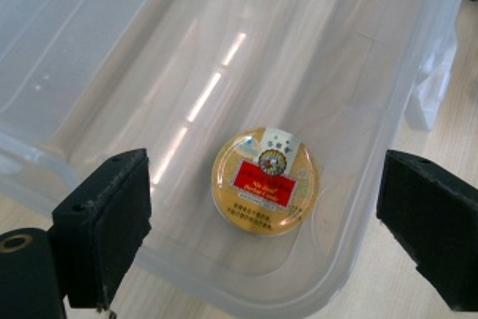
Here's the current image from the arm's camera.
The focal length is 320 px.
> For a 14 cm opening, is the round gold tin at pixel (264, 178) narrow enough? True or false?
true
